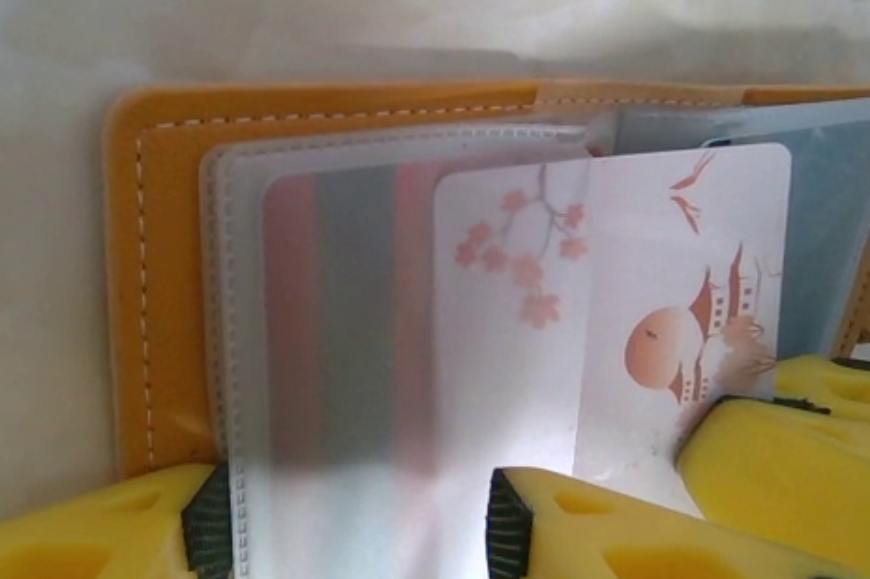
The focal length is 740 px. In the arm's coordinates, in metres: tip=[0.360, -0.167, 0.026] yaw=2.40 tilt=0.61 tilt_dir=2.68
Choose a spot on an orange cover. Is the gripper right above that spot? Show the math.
Orange cover: pixel (162, 130)
Spot straight below the gripper: (347, 490)
Error right in the picture ≈ -0.018 m
Error up in the picture ≈ 0.047 m
Picture right, in the arm's axes = (cos(yaw), sin(yaw)) = (cos(2.40), sin(2.40)) = (-0.737, 0.675)
Picture up, in the arm's axes = (-sin(yaw), cos(yaw)) = (-0.675, -0.737)
Move = error right × picture right + error up × picture up = -0.018 × (-0.737, 0.675) + 0.047 × (-0.675, -0.737) = (-0.018, -0.047) m
New position = tip + move = (0.360, -0.167) + (-0.018, -0.047) = (0.342, -0.214) m
Distance to move = √((-0.018)² + (-0.047)²) = 0.050 m
Lined up (within 0.02 m)? 0.050 ≥ 0.02, so no
